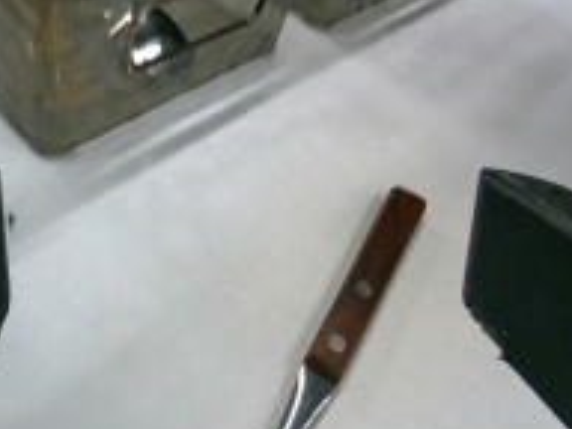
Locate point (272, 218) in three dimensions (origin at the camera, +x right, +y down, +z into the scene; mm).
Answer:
(-6, 2, 263)

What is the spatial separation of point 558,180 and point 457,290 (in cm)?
10.4

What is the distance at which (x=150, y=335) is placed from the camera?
0.699 ft

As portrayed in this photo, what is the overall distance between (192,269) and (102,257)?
0.107 ft

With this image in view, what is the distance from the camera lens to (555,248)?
8.5 centimetres

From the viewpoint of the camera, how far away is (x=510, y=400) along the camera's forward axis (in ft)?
0.792

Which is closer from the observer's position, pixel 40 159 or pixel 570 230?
pixel 570 230

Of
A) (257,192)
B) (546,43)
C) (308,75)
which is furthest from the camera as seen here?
(546,43)

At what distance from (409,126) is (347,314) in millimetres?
132

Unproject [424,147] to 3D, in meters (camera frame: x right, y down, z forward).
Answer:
(0.065, -0.033, 0.323)

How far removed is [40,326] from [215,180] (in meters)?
0.096

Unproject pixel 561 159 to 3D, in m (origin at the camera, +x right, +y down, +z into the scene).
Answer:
(0.137, -0.029, 0.349)

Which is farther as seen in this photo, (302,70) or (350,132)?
(302,70)

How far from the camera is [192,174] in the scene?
10.46 inches

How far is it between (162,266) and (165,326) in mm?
24

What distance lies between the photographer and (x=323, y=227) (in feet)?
0.879

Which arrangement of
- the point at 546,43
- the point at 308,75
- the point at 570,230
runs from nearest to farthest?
1. the point at 570,230
2. the point at 308,75
3. the point at 546,43

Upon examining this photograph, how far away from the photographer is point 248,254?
248 millimetres

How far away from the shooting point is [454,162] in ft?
1.054

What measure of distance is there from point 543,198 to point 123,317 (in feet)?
0.512

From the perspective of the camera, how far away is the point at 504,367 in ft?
0.820

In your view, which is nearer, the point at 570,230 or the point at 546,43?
the point at 570,230

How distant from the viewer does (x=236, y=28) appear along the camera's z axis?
0.954 ft
